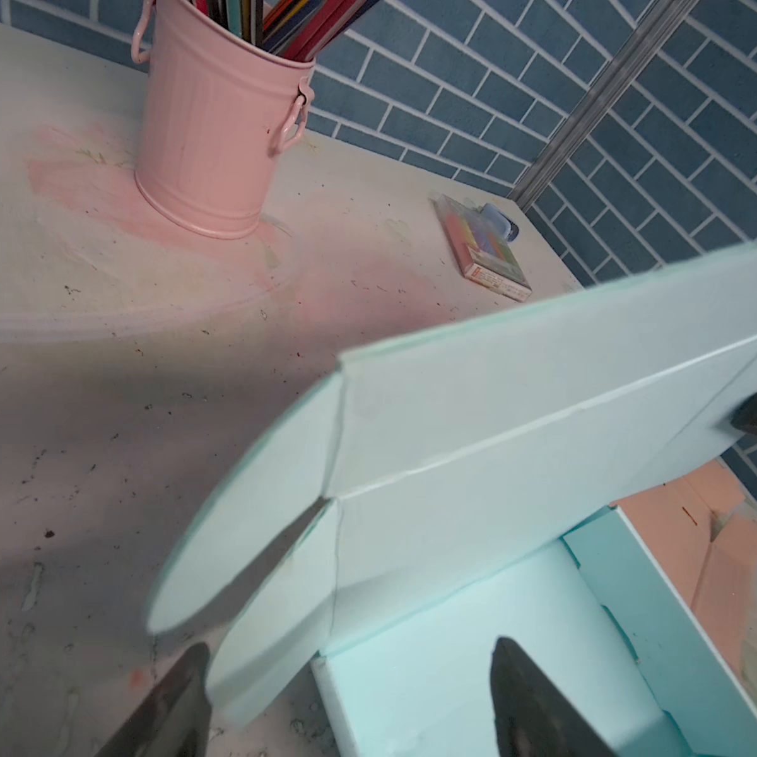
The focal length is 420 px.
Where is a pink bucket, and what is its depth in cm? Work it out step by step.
Pixel: (228, 96)
Edges: (154, 206), (237, 38)
Size in the image = sqrt((237 - 154)^2 + (206 - 38)^2) = 187 px
Real size: about 11.7 cm
Depth = focal length * real size / size in the image = 420 * 11.7 / 187 = 26.3 cm
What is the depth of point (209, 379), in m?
0.25
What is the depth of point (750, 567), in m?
0.42
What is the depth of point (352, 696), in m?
0.19
